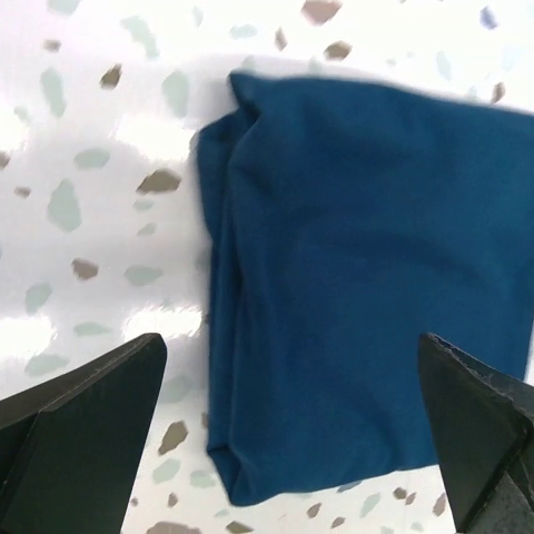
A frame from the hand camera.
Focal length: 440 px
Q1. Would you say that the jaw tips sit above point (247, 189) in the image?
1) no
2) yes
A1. 1)

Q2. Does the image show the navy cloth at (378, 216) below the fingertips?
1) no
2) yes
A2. 1)

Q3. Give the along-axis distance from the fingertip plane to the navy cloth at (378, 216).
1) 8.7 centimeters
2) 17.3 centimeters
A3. 1)

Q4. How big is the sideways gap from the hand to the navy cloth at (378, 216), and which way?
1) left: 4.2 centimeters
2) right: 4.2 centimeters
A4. 2)

